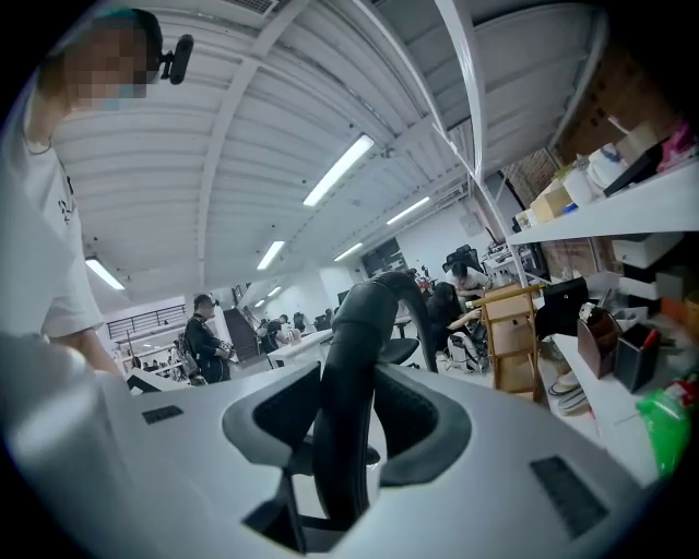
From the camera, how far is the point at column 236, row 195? 1.81 m
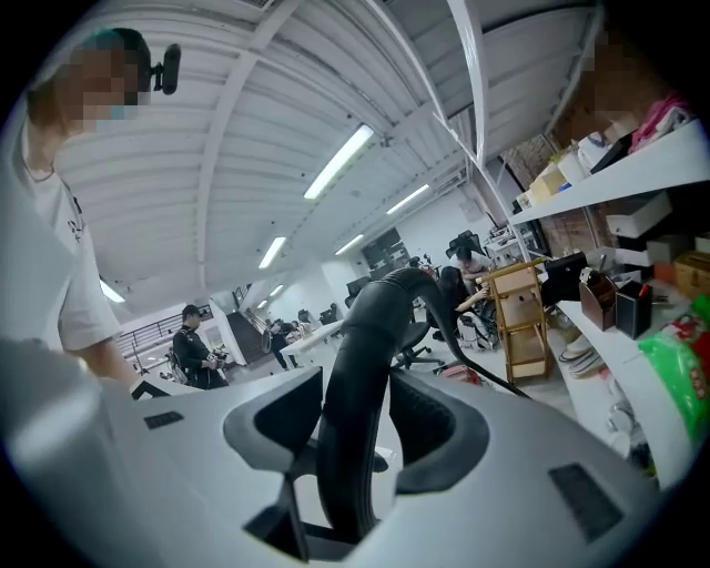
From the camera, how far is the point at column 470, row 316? 1.32 m
